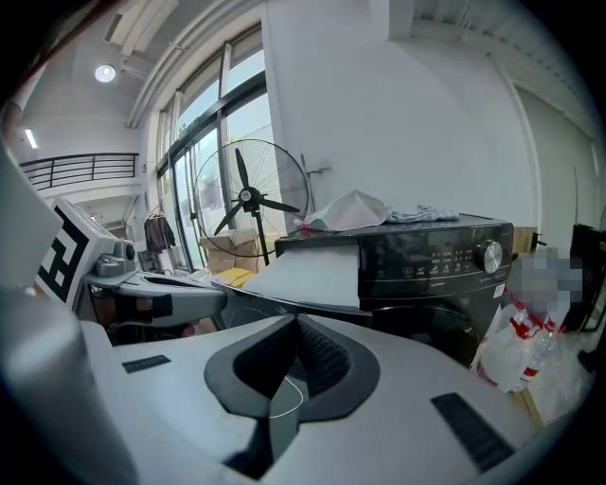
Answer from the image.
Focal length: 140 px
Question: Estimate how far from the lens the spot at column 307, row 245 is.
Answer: Approximately 0.311 metres.

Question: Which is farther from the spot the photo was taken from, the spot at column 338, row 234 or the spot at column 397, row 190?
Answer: The spot at column 397, row 190.

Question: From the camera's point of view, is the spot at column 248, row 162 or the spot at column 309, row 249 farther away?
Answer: The spot at column 248, row 162.

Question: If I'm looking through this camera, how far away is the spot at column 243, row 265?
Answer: Approximately 1.192 metres.

